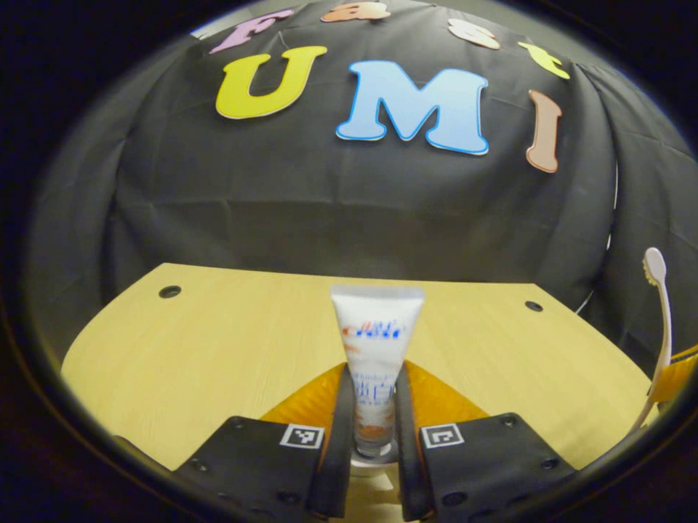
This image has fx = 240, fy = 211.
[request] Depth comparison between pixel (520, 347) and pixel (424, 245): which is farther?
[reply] pixel (424, 245)
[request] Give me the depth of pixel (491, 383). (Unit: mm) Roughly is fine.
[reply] 253 mm
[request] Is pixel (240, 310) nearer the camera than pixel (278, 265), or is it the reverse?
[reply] pixel (240, 310)
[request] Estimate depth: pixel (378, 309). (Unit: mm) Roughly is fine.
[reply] 86 mm
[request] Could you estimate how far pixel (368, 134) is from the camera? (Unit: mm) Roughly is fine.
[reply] 454 mm
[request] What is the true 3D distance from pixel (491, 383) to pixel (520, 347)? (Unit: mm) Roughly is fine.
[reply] 141 mm
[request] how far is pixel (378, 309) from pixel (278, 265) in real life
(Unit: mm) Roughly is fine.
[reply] 538 mm
